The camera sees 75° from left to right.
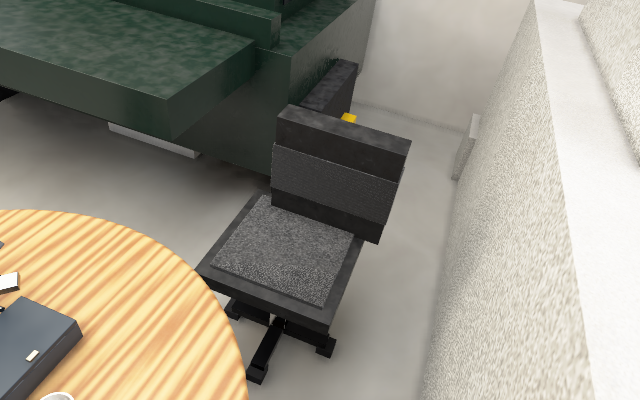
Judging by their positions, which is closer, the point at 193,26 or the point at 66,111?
the point at 193,26

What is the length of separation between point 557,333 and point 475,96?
277.9 cm

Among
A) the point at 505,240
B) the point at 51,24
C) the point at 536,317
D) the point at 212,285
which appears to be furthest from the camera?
the point at 51,24

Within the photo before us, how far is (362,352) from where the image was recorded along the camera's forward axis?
1.834 metres

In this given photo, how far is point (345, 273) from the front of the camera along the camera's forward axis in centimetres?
144.5

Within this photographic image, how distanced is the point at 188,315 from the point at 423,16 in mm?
2740

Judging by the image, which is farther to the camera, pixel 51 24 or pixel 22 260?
pixel 51 24

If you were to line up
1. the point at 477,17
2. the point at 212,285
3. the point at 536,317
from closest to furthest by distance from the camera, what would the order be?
the point at 536,317 < the point at 212,285 < the point at 477,17

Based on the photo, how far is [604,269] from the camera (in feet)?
2.478

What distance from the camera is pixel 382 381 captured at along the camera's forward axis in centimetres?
174.6

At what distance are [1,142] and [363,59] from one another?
99.52 inches

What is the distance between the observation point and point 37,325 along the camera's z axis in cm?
89.2

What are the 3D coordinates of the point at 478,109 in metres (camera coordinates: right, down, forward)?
(1.228, -0.701, 3.250)

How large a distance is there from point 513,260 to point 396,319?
97.4 centimetres

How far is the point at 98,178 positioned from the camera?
2.452 m

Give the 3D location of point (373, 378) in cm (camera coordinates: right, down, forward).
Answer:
(22.3, 74.5, 175.1)

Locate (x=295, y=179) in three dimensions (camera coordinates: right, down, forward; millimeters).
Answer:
(-88, -74, 1506)

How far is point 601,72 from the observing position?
1.510 m

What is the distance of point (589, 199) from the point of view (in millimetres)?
914

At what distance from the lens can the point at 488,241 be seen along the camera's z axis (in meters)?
1.453

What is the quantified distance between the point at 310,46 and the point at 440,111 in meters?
1.724

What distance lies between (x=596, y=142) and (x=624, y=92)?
296 millimetres

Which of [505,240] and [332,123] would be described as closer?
[505,240]
